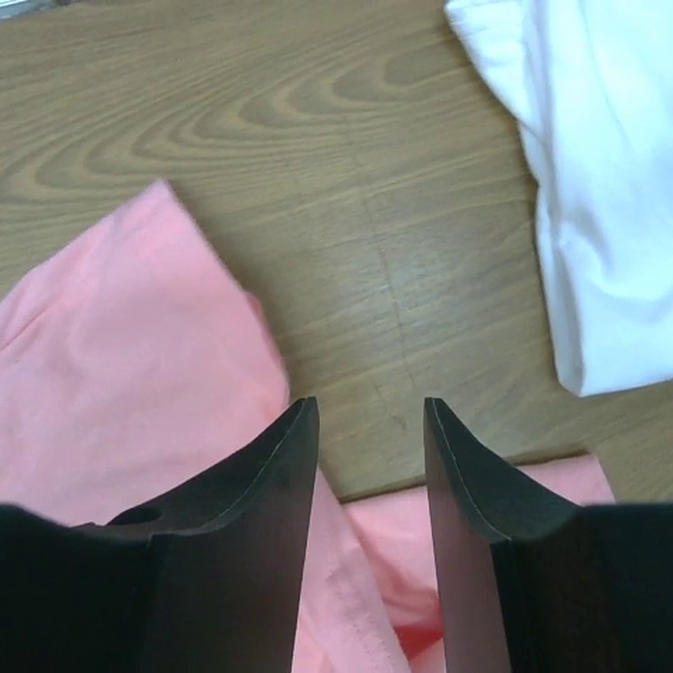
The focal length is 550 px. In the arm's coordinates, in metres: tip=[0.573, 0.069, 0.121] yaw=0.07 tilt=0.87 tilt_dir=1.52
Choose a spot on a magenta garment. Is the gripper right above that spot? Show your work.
Magenta garment: pixel (124, 370)
Spot straight below the gripper: (346, 382)
Offset right in the picture ≈ -0.095 m
Offset up in the picture ≈ 0.007 m
Picture right, in the arm's axes = (cos(yaw), sin(yaw)) = (cos(0.07), sin(0.07)) = (0.998, 0.070)
Picture up, in the arm's axes = (-sin(yaw), cos(yaw)) = (-0.070, 0.998)
Move = offset right × picture right + offset up × picture up = -0.095 × (0.998, 0.070) + 0.007 × (-0.070, 0.998) = (-0.095, 0.000) m
Target = tip + move = (0.573, 0.069) + (-0.095, 0.000) = (0.478, 0.069) m
Distance to move = √((-0.095)² + 0.000²) = 0.095 m
Lined up (within 0.02 m)? 0.095 ≥ 0.02, so no
